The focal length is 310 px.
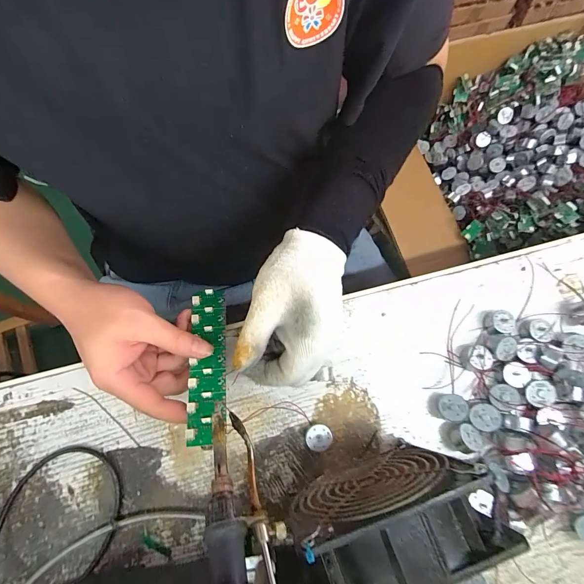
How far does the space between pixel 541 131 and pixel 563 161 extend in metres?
0.070

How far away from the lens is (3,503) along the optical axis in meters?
0.247

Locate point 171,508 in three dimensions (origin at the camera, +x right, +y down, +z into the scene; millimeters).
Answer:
(-106, 192, 256)

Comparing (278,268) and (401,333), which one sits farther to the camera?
(401,333)

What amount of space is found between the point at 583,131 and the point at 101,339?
703 millimetres

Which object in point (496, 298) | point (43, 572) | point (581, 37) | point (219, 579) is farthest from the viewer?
point (581, 37)

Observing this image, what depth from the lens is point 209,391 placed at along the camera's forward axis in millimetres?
243

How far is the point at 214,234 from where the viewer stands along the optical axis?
14.91 inches

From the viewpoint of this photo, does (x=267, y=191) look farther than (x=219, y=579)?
Yes

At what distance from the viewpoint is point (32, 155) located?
10.08 inches

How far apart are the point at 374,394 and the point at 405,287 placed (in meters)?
0.117

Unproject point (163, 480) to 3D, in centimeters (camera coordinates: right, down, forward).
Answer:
(-11.7, 17.1, 26.3)

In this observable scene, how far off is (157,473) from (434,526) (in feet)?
0.740

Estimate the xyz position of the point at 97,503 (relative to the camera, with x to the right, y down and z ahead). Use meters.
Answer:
(-0.172, 0.188, 0.253)

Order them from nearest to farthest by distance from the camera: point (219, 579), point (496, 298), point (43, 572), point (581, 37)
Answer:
point (219, 579)
point (43, 572)
point (496, 298)
point (581, 37)

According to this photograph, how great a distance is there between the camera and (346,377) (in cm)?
30.4

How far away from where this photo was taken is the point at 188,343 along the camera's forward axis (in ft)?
0.819

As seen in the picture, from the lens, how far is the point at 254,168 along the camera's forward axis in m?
0.322

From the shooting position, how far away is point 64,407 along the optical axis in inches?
10.88

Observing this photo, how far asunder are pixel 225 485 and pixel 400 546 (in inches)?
3.95

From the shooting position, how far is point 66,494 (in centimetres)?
25.3

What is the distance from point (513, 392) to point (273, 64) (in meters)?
0.335

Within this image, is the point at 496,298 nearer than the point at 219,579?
No
